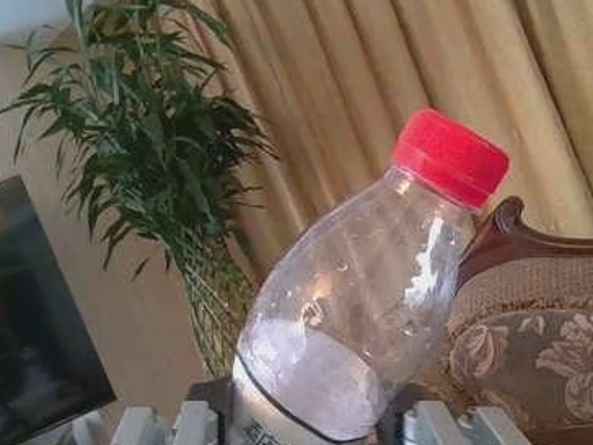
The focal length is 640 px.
distance camera to the spot at pixel (85, 26): 7.0 ft
the spot at pixel (355, 18) depth estimate: 7.9 ft
viewer distance to the spot at pixel (513, 273): 5.6 ft
depth to the spot at pixel (364, 95): 8.1 ft
measured depth of the spot at pixel (227, 18): 8.9 ft
3D distance between the spot at pixel (298, 106) and the spot at pixel (85, 26): 2.9 ft
